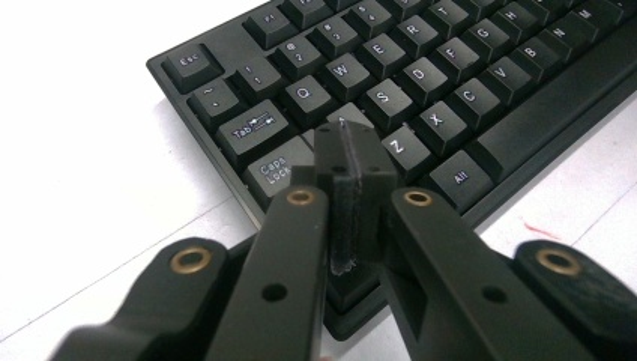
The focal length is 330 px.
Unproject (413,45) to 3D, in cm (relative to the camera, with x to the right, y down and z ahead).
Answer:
(3.9, -5.5, 13.3)

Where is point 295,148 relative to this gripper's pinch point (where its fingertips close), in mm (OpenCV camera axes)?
(-13, -6, 5)

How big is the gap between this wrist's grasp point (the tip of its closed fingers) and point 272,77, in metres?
0.044

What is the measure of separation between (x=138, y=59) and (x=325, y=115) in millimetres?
98

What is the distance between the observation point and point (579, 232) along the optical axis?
122 millimetres

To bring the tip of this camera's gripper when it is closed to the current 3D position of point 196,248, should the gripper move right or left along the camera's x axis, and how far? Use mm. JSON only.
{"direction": "left", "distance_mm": 29}

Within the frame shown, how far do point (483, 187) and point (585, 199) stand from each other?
53 millimetres

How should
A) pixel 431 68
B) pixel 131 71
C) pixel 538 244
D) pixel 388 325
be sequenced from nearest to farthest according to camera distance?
pixel 538 244 → pixel 388 325 → pixel 431 68 → pixel 131 71

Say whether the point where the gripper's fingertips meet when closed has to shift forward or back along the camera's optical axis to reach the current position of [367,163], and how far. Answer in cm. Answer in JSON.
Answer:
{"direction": "back", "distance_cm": 3.0}

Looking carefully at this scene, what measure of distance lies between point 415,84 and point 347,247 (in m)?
0.075

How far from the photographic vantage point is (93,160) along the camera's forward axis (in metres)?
0.130

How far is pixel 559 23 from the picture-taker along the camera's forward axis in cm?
14.0

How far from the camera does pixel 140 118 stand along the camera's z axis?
139 mm

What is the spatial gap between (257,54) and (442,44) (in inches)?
3.09

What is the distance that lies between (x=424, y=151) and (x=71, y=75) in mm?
158

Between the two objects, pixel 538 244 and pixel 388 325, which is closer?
pixel 538 244

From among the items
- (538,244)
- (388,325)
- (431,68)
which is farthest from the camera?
(431,68)

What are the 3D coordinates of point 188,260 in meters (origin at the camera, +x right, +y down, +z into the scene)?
(-0.024, 0.015, 0.061)

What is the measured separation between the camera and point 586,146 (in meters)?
0.138

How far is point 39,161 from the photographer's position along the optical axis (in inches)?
5.08

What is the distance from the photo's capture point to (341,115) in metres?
0.118

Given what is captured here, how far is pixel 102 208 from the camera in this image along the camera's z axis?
0.399ft

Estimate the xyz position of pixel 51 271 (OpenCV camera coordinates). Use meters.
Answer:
(-0.092, 0.031, 0.112)

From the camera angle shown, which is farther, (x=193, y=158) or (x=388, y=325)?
(x=193, y=158)

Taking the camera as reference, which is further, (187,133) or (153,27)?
(153,27)

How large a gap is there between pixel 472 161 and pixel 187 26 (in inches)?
5.77

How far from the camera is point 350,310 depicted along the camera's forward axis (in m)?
0.096
